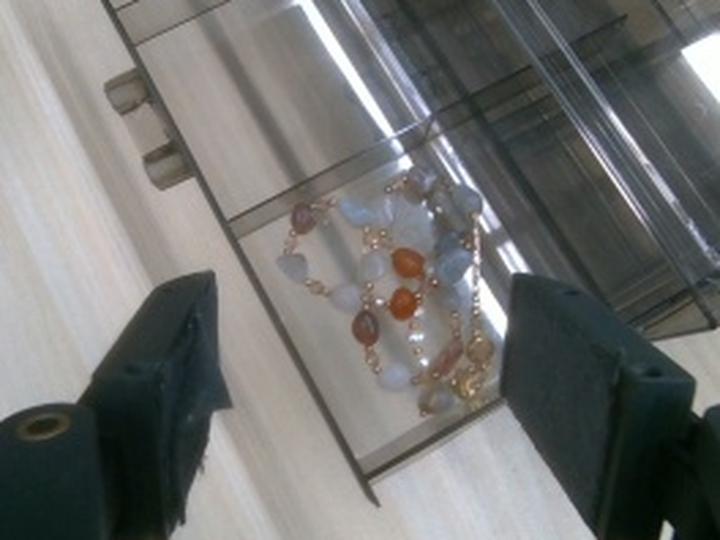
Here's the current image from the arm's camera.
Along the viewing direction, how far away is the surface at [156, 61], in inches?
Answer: 10 inches
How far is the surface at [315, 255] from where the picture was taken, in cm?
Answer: 17 centimetres
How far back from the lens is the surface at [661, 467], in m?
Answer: 0.07 metres
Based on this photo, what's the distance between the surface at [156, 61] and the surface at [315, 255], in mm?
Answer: 141 millimetres
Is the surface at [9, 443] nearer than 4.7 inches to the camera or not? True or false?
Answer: True
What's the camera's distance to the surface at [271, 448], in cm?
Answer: 22 centimetres
